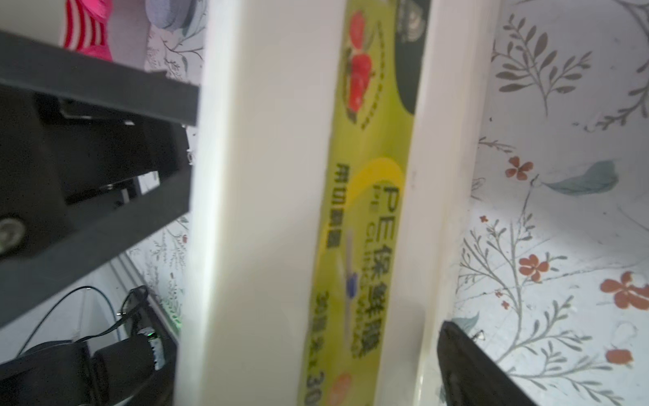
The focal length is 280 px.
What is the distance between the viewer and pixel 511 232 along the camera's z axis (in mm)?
153

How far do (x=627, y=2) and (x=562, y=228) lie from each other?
4.07 inches

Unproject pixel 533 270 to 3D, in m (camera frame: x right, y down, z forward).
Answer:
(0.112, 0.033, 0.148)

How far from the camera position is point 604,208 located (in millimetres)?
130

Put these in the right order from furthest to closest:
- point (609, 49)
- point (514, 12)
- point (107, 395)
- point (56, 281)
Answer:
point (107, 395) → point (514, 12) → point (609, 49) → point (56, 281)

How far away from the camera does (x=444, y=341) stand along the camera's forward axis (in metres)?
0.093

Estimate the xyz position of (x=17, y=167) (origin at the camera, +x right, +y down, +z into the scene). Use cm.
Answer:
(-7.2, -0.8, 6.5)

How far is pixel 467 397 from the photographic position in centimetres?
8.1

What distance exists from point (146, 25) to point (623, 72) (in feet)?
1.860

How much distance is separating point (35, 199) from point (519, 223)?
0.197m

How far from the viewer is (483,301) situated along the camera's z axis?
163mm

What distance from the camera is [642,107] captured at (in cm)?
12.0

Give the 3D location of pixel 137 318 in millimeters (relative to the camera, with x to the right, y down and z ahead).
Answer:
(-269, 154, 415)

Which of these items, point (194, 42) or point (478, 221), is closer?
point (478, 221)

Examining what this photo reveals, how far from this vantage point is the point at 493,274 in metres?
0.160

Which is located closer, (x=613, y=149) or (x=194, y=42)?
(x=613, y=149)

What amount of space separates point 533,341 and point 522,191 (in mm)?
75

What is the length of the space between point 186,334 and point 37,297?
0.041m

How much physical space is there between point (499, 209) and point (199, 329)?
16.1 centimetres

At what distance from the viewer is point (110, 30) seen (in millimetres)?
403

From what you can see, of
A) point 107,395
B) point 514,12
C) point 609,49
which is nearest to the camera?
point 609,49

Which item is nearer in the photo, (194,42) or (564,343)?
(564,343)

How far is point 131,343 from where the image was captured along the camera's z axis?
1.205 ft
